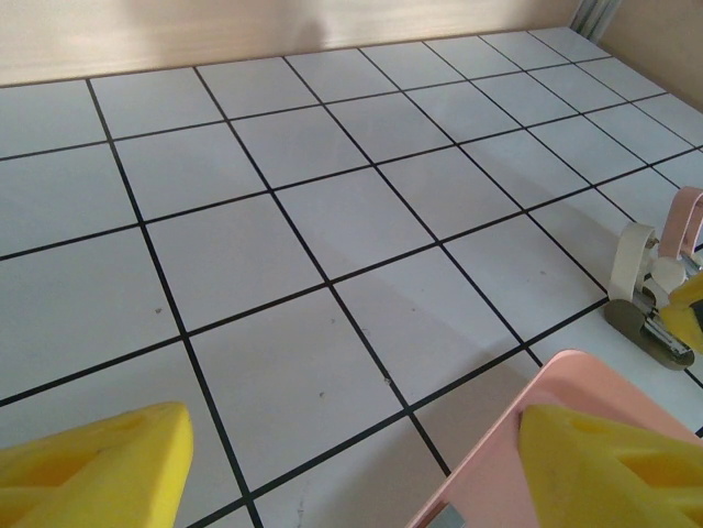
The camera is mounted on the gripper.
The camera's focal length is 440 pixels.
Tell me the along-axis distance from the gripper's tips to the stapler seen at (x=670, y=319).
Looks like 17cm.
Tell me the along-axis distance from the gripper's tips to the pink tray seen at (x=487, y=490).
Looks like 9cm.
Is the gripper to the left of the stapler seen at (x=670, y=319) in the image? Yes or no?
yes
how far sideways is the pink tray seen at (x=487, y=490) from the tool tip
For the pink tray seen at (x=487, y=490): 7cm right.
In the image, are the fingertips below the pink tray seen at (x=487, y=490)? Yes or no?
No.
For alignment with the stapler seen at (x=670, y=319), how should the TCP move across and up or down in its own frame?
It's 21cm right and 8cm down.
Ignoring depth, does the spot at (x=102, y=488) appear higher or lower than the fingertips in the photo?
The spot at (x=102, y=488) is lower in the photo.
